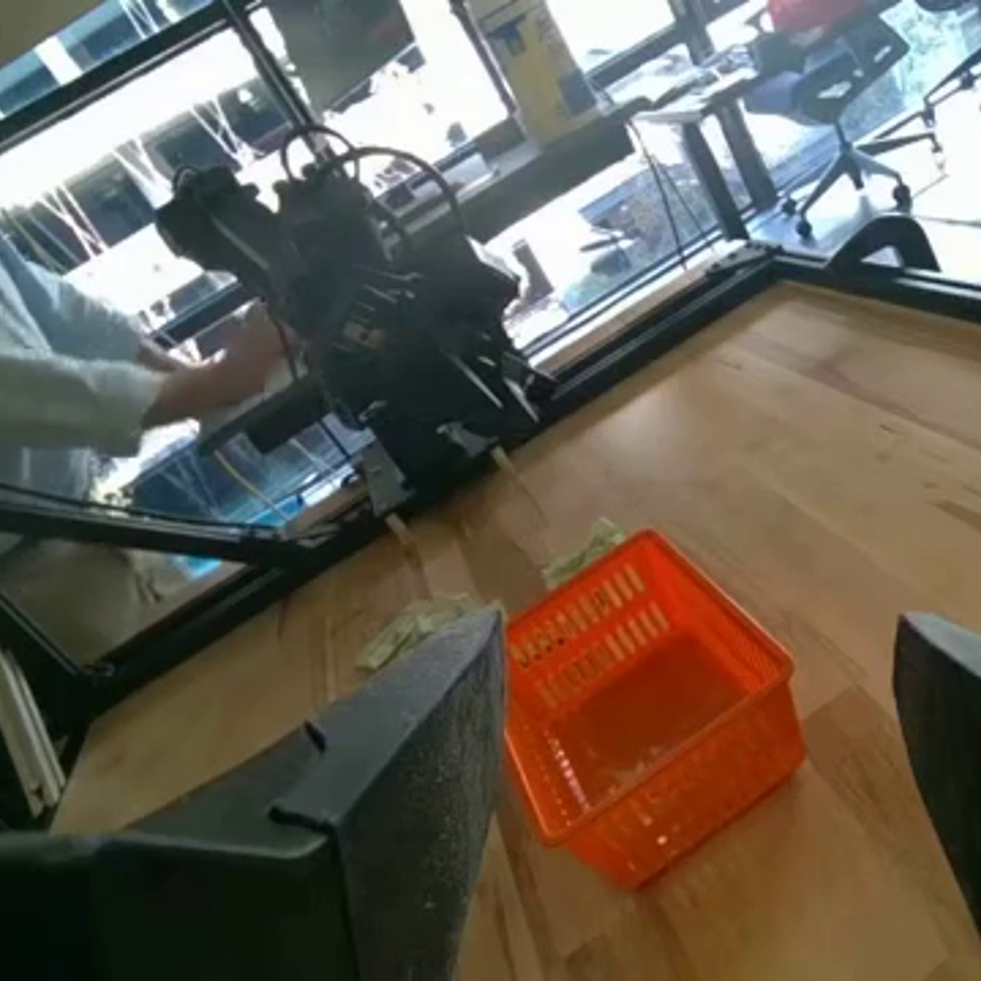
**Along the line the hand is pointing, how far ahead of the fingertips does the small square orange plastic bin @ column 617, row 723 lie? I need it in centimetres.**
27.0 centimetres

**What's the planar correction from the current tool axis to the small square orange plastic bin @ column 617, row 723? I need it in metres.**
0.015 metres left, then 0.201 metres down

